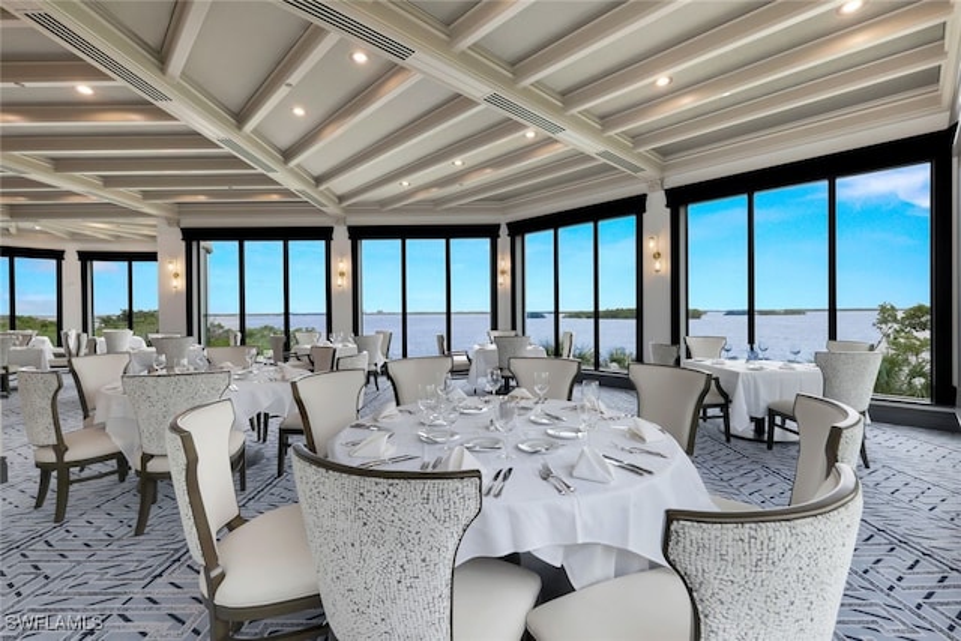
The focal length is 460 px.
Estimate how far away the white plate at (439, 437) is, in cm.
205.4
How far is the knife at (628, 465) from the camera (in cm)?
168.2
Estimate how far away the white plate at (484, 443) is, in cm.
192.2
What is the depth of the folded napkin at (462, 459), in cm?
160.5
